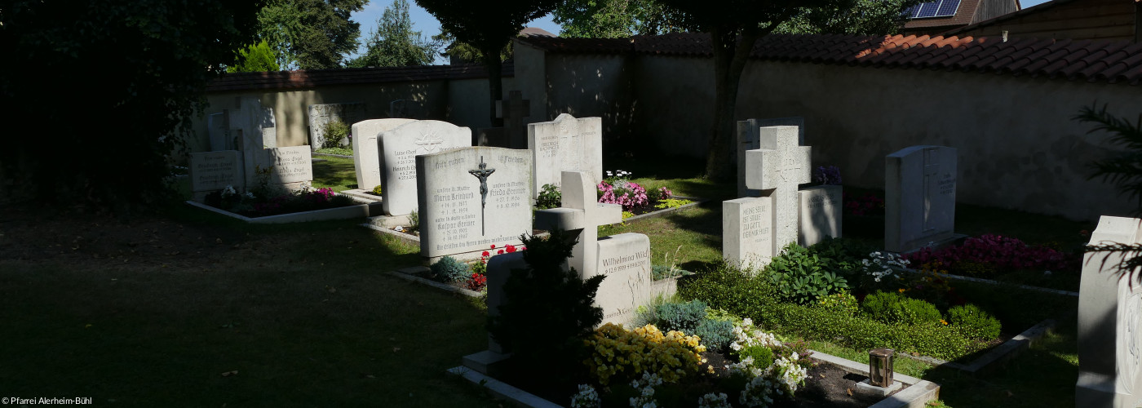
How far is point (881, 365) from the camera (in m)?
6.105
